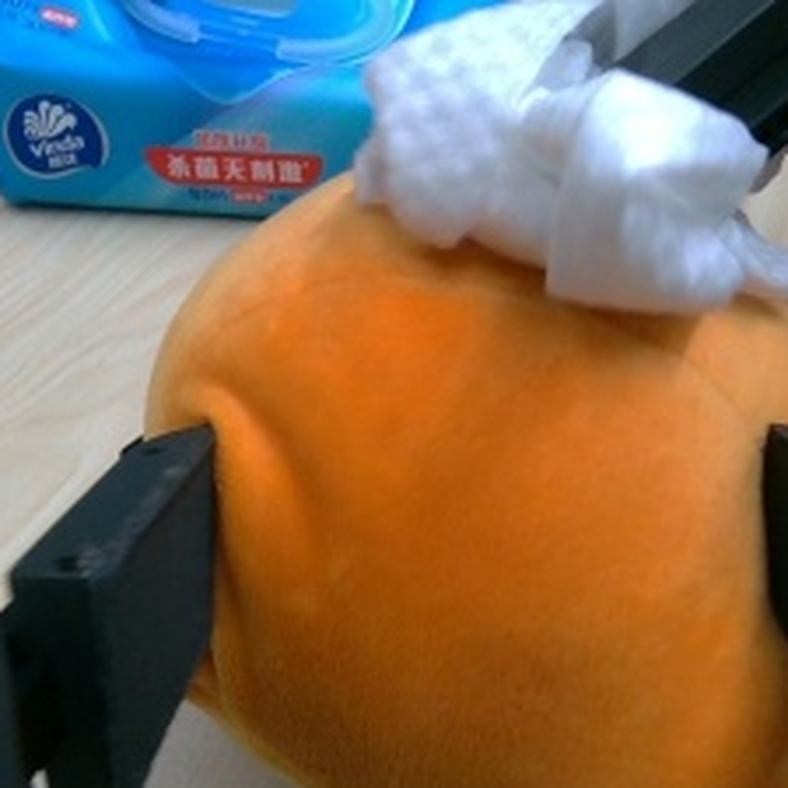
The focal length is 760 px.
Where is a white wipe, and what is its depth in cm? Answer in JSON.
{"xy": [541, 155], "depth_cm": 7.8}
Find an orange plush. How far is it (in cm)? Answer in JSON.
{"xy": [502, 663], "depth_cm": 7.6}
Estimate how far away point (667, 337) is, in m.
0.081
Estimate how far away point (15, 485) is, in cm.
19.2
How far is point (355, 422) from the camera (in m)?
0.082
